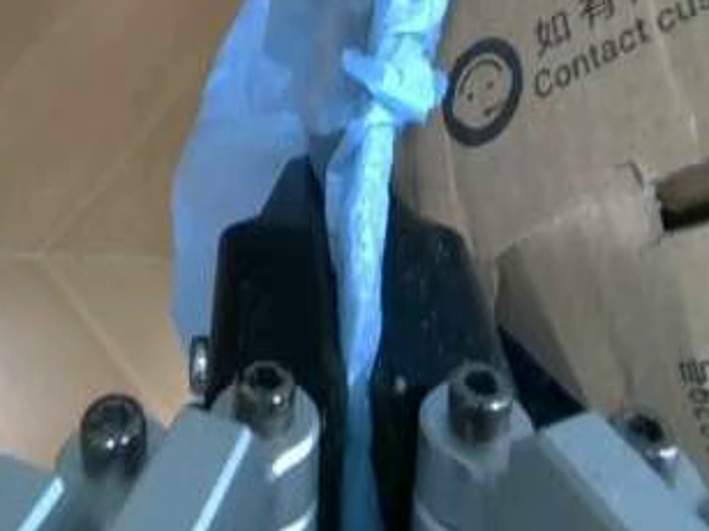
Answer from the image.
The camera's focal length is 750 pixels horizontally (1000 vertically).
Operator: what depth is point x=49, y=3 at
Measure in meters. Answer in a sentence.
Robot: The camera sees point x=49, y=3 at a depth of 0.837 m.
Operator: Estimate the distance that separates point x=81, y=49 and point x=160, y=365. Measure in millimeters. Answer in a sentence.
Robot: Point x=81, y=49 and point x=160, y=365 are 292 mm apart.
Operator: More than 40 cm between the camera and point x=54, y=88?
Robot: yep
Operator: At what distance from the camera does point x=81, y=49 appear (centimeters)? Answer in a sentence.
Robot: In this image, the depth of point x=81, y=49 is roughly 84.6 cm.
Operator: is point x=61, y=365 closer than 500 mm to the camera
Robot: nope
